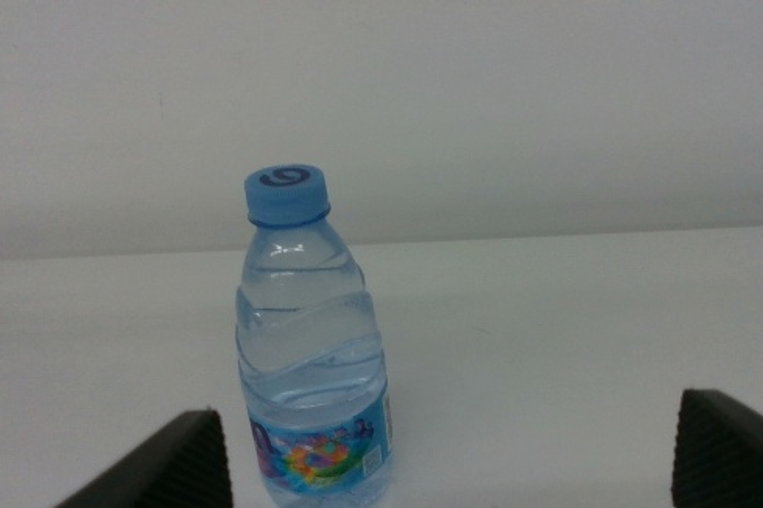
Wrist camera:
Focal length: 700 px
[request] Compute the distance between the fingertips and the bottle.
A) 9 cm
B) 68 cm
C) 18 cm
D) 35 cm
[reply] C)
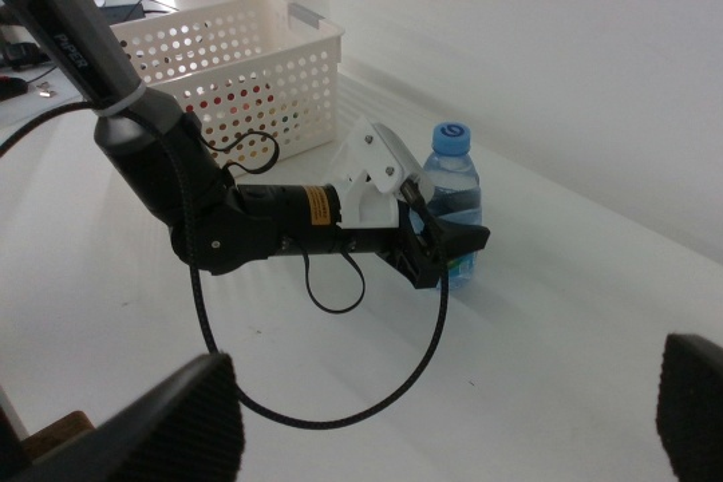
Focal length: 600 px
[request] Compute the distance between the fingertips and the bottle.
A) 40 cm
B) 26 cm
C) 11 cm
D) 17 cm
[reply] A)
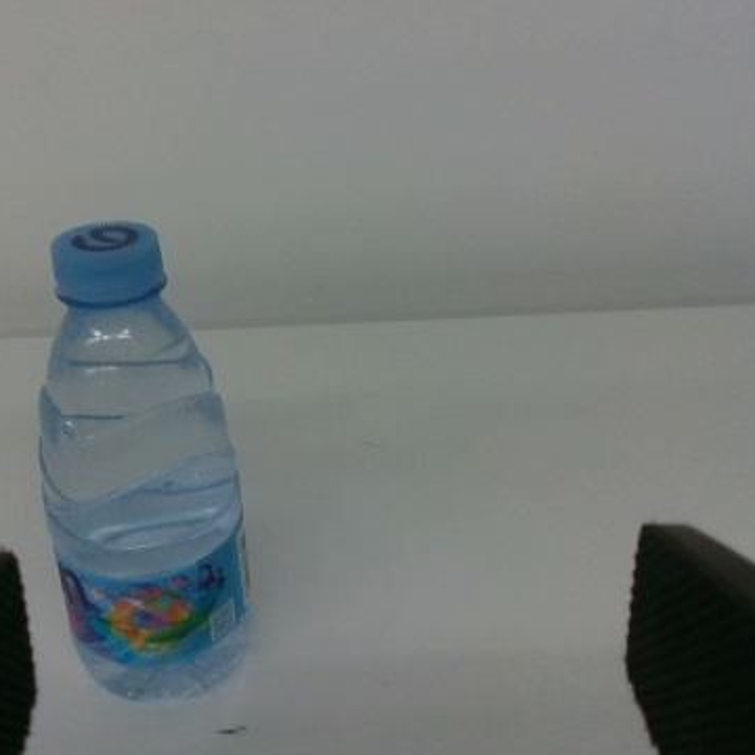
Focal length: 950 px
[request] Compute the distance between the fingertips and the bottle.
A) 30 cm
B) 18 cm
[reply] B)
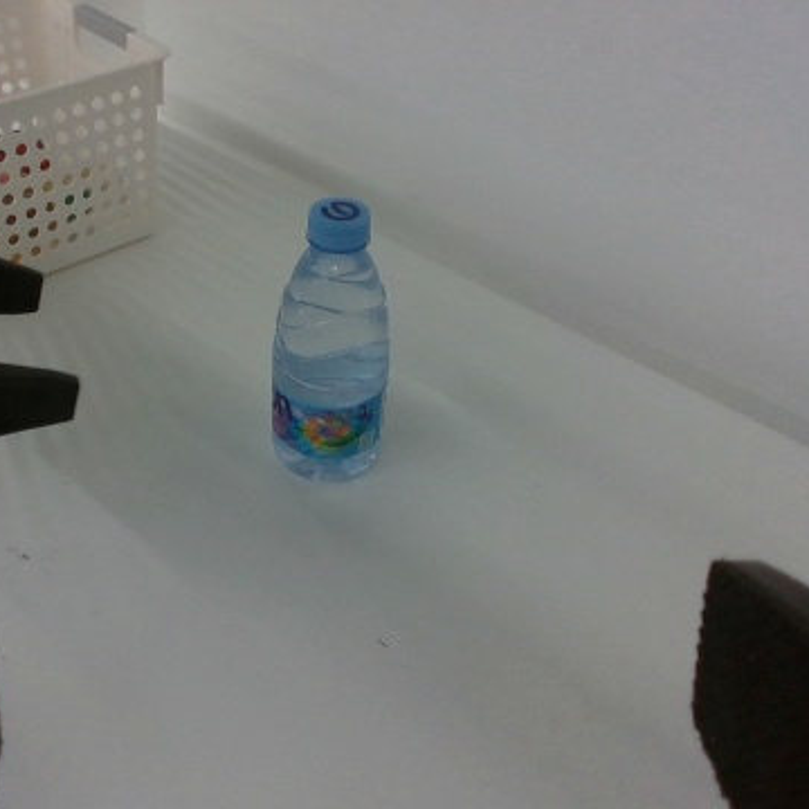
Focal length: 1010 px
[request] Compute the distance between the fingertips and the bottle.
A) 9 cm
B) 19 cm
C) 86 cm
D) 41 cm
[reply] D)
